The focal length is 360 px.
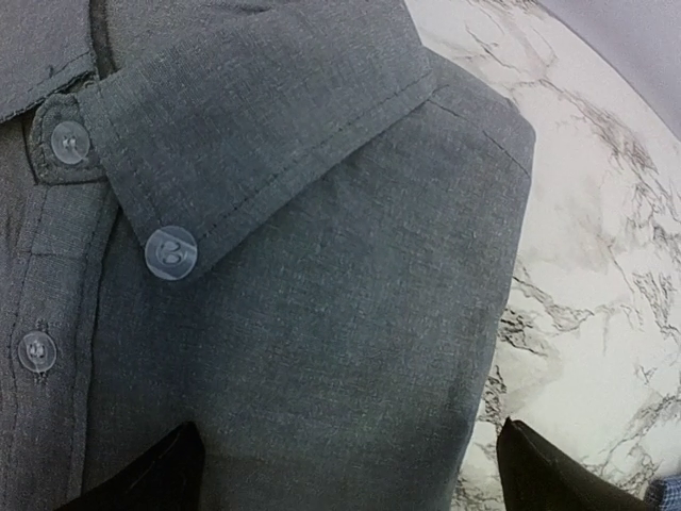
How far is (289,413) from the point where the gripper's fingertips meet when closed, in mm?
21

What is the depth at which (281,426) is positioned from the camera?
10.0cm

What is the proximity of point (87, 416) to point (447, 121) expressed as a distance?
159 millimetres

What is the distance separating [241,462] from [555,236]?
0.523 feet

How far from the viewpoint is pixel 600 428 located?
0.15 meters

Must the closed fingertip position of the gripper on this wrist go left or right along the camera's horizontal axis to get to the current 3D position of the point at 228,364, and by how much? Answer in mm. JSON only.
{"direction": "left", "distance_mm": 36}

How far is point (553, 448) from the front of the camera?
0.07 meters

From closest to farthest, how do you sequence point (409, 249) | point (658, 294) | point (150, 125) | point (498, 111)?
point (150, 125), point (409, 249), point (498, 111), point (658, 294)

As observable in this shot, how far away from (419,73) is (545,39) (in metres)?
0.13

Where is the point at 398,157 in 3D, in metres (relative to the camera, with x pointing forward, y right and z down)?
(0.116, 0.017, -0.035)

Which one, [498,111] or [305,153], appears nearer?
[305,153]

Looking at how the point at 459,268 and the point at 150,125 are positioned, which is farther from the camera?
the point at 459,268

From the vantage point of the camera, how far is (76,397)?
0.08 metres

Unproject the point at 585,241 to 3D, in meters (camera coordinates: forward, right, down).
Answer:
(0.156, 0.122, -0.011)

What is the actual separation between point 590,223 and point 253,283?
0.17 metres

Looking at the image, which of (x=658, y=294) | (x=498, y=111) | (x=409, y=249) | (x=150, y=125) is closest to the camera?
(x=150, y=125)

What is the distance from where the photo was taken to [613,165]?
173mm

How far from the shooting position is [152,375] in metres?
0.09

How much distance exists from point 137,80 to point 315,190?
64 millimetres

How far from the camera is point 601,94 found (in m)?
0.18

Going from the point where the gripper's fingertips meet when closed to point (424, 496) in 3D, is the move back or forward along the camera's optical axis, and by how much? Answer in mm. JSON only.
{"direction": "forward", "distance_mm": 18}

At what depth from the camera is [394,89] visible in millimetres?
115

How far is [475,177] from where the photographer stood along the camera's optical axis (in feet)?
0.41

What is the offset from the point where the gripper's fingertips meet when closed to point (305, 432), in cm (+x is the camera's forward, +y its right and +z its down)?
(0.8, -1.4, -0.1)

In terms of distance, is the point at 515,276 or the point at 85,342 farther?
the point at 515,276

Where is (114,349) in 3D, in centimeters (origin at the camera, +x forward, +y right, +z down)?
(8.9, -6.9, 2.6)

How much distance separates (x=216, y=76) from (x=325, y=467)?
0.12 m
